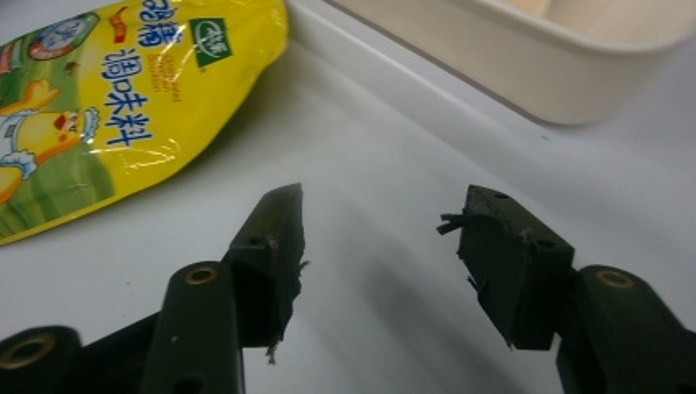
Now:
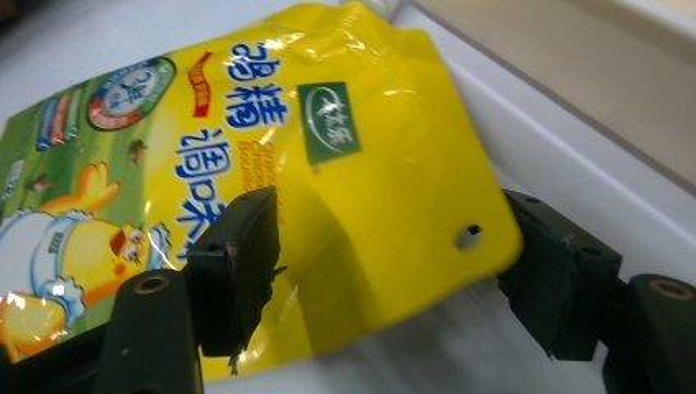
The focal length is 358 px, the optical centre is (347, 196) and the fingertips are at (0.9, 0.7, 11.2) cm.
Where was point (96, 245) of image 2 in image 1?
[42, 127]
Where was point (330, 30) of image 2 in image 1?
out of view
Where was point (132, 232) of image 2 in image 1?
[70, 114]
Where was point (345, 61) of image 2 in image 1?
[223, 5]
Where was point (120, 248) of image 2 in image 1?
[62, 125]
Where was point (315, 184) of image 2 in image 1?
[203, 78]
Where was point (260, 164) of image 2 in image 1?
[163, 68]
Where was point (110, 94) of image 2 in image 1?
[47, 38]
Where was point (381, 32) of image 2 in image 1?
out of view
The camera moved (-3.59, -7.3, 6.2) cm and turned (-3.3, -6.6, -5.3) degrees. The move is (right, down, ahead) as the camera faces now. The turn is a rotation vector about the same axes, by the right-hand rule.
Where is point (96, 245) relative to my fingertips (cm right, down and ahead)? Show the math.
Match in image 1: (42, 127)
Lens distortion: small
Corrected for the turn = (42, 127) rotated by (3.3, 6.6, 5.3) degrees = (111, 88)
Shift in y = 88 − 245 = -157 px
Pixels from centre = 88 − 196 = -108 px
Depth = (focal length × move down − pixels from centre × move ahead) / shift = (358 × (-7.3) − (-108) × 6.2) / (-157) = (-2613.4 − (-669.6)) / (-157) = -1943.8 / (-157) = 12.4 cm
Right of the camera = (x − centre x) × depth / focal length = (96 − 347) × 12.4 / 358 = -8.7 cm
Down from the camera = (y − centre y) × depth / focal length = (245 − 196) × 12.4 / 358 = 1.7 cm
From the fingertips = (right, down, depth) − fingertips = (-8.7, 1.7, 12.4) − (0.9, 0.7, 11.2) = (-9.6, 1.0, 1.2) cm
Between the fingers? no
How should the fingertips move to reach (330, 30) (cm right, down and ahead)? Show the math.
Match in image 1: out of view, so can't triangulate
Estimated depth ≈ 14.7 cm
Right of the camera = (x − centre x) × depth / focal length = (330 − 347) × 14.7 / 358 = -0.7 cm
Down from the camera = (y − centre y) × depth / focal length = (30 − 196) × 14.7 / 358 = -6.8 cm
From the fingertips = (right, down, depth) − fingertips = (-0.7, -6.8, 14.7) − (0.9, 0.7, 11.2) = (-1.6, -7.5, 3.5) cm
Between the fingers? no
